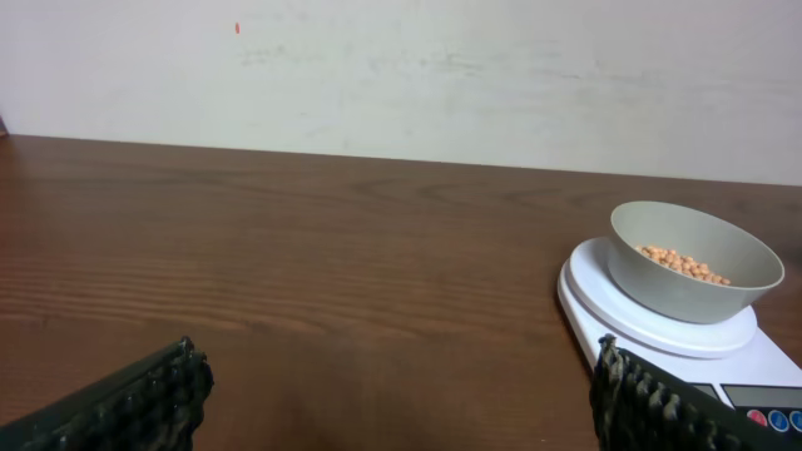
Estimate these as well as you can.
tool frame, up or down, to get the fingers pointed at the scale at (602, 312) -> down
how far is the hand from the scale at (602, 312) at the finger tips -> 27.0 cm
